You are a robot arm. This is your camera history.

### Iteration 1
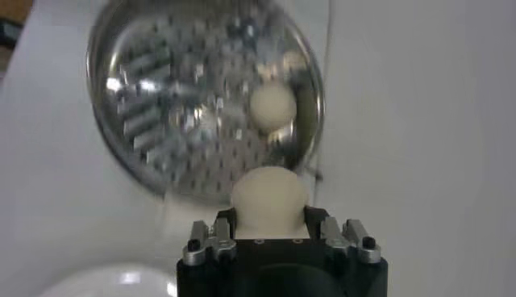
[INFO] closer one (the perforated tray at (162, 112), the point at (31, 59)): the perforated tray at (162, 112)

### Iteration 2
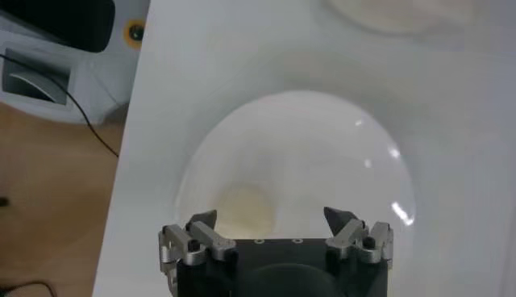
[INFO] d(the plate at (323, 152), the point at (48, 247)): 115.5cm

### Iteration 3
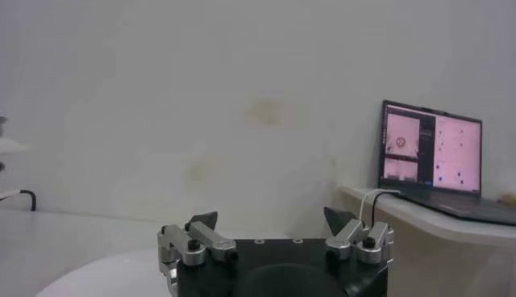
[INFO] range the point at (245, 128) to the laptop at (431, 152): 55.8cm
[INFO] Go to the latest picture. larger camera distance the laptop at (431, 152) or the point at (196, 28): the laptop at (431, 152)
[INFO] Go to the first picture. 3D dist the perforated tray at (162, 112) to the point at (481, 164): 80.8cm
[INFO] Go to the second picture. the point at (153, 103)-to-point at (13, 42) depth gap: 42.4cm
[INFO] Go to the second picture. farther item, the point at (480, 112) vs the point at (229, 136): the point at (480, 112)
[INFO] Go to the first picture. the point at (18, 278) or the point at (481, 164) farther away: the point at (481, 164)
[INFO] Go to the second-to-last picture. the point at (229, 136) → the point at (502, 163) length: 42.6cm
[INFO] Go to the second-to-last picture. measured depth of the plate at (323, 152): 35.3cm
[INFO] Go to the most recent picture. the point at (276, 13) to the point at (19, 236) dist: 75.7cm
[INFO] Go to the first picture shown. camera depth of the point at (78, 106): 43.8cm
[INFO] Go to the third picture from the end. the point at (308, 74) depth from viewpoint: 41.1cm
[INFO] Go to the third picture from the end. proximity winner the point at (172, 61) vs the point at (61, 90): the point at (172, 61)
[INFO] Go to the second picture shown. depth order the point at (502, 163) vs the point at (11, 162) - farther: the point at (11, 162)
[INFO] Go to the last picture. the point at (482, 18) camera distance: 83.1cm
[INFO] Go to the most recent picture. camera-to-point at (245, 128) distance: 70.7cm
